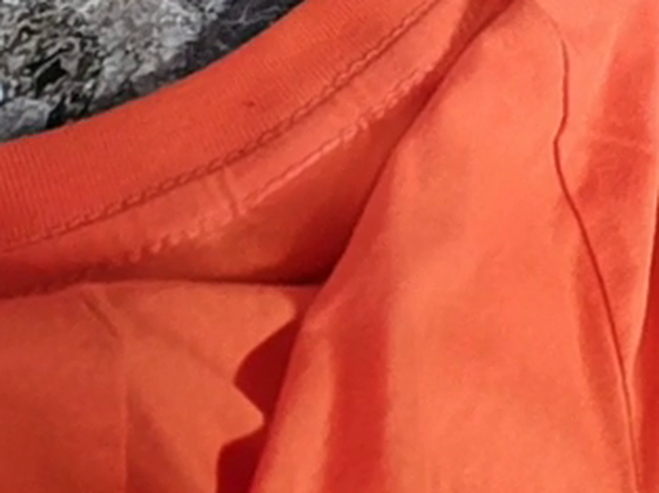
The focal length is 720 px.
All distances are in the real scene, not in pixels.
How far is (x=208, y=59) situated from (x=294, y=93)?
0.76 inches

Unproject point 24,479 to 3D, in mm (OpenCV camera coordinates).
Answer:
(-39, 31, 84)

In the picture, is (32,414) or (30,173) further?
(30,173)

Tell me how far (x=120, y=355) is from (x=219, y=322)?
0.02 metres

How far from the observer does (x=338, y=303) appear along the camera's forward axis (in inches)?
4.60

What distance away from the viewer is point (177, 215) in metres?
0.12

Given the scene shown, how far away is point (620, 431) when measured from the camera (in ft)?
0.53

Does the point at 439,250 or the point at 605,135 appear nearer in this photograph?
the point at 439,250

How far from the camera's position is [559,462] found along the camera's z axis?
0.15 m

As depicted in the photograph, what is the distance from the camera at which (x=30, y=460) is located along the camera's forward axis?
8.4cm

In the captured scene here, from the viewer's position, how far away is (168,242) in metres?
0.12

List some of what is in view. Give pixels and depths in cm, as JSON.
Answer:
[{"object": "red fabric", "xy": [437, 382], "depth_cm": 12.9}]

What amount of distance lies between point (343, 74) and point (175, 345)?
5.9 centimetres

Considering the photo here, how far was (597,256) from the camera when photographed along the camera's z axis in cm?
15.9

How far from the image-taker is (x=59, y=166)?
111 mm

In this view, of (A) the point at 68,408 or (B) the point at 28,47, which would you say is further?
(B) the point at 28,47

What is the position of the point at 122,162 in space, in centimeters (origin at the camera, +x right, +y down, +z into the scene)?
(-3.4, -1.4, 11.7)

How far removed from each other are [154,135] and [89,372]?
0.161ft
